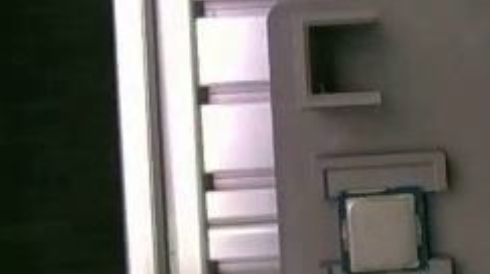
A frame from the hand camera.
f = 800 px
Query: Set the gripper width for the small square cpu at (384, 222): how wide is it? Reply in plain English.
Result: That'd be about 3.8 cm.
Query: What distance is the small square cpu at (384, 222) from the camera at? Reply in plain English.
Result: The depth is 34.8 cm.
